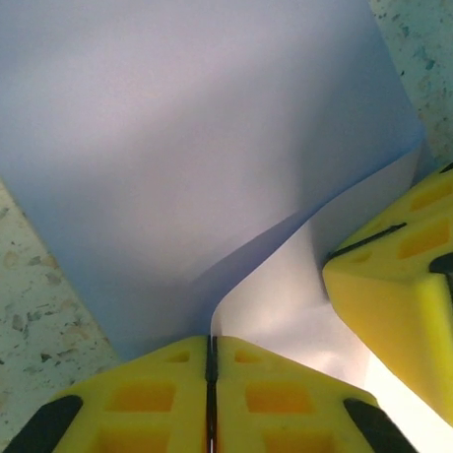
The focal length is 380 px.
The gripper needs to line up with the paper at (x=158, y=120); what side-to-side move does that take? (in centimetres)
It comes to 1.3 centimetres to the left.

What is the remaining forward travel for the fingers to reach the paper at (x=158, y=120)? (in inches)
Around 0.8 inches forward.

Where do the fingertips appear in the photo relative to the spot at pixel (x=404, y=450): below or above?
In the photo, the fingertips are above the spot at pixel (x=404, y=450).

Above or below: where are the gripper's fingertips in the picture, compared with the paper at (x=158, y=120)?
In the picture, the gripper's fingertips are below the paper at (x=158, y=120).

